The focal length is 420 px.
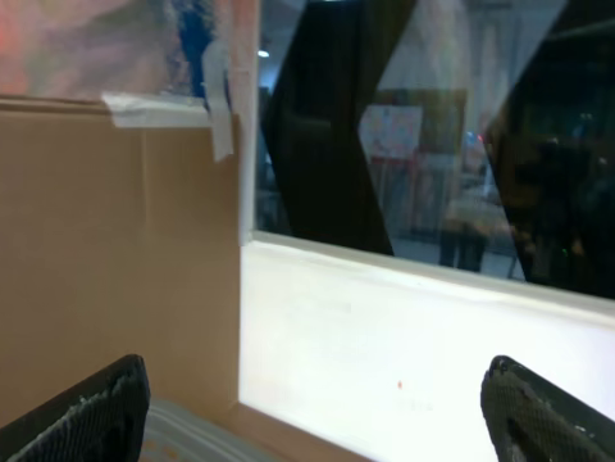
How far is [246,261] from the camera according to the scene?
0.844m

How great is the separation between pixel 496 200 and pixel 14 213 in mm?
631

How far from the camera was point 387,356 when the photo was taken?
722 millimetres

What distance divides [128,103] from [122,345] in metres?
0.350

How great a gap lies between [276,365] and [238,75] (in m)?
0.565

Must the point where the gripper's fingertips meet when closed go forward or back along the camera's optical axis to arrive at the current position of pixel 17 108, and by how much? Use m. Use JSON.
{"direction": "forward", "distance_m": 0.355}

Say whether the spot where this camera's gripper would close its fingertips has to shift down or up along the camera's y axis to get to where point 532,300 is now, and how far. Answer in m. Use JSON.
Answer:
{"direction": "down", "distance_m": 0.068}

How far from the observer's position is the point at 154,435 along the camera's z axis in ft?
1.508

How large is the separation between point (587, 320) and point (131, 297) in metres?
0.652

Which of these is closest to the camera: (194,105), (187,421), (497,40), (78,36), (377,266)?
(187,421)

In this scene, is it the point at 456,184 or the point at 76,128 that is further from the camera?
the point at 456,184

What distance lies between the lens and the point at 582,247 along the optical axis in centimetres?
57.3

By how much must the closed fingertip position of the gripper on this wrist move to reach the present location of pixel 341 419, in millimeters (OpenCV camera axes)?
(65, 324, 696)

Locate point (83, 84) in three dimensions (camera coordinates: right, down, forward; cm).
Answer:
(-27.6, -18.1, 51.4)

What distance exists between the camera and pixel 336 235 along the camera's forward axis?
773 mm

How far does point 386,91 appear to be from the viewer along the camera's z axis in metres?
0.678

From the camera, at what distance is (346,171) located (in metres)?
0.740

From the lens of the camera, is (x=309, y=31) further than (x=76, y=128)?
Yes

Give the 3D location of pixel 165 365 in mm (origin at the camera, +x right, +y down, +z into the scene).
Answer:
(-239, 226, 704)

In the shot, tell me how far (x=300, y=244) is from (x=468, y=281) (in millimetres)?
313

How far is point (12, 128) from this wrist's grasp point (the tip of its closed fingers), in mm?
498

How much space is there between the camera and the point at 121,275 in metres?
0.599

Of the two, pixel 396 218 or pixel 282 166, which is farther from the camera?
pixel 282 166

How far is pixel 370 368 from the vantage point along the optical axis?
29.19 inches

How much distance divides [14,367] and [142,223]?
23.6 cm

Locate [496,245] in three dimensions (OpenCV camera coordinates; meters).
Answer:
(0.289, 0.022, 0.631)

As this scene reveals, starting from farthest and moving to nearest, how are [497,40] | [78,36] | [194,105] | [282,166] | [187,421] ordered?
[282,166] → [194,105] → [497,40] → [78,36] → [187,421]
